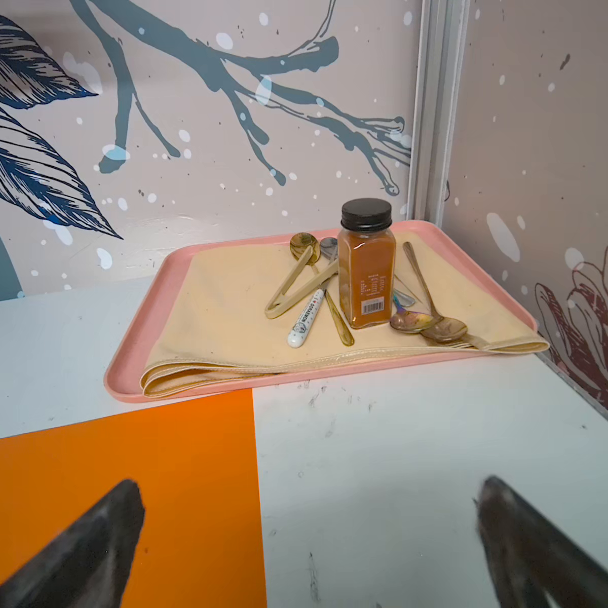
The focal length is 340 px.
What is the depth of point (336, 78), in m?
0.452
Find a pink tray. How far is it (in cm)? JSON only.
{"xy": [127, 366], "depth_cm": 31.3}
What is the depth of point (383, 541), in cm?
19.0
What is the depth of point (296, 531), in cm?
19.7
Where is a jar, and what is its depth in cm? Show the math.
Position in the image: (367, 241)
Opposite edges: (366, 198), (366, 326)
Size in pixels = 326 − 198 = 128 px
Physical size ≈ 11.1 cm
Distance = focal length × physical size ÷ size in pixels = 340 × 11.1 ÷ 128 = 29.5 cm
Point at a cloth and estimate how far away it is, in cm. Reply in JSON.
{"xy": [218, 343], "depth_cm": 32.1}
